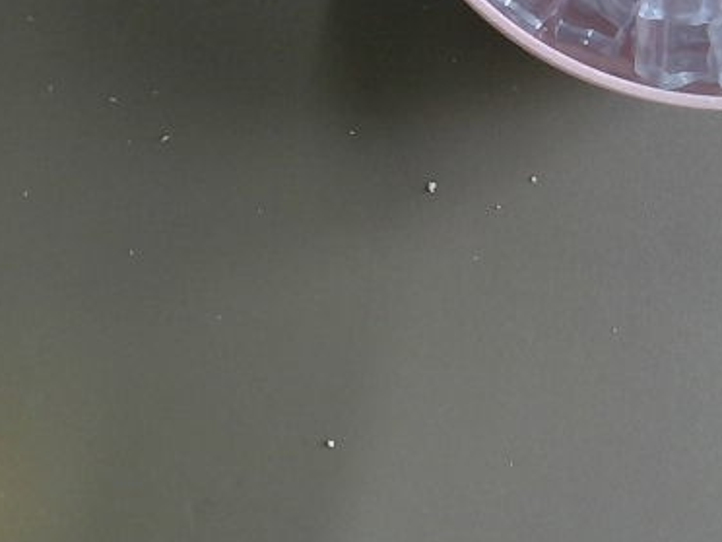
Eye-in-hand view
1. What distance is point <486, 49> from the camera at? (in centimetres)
32.4 cm
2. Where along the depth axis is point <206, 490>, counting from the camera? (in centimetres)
34.4 cm
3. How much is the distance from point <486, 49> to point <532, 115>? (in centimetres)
3.0 cm
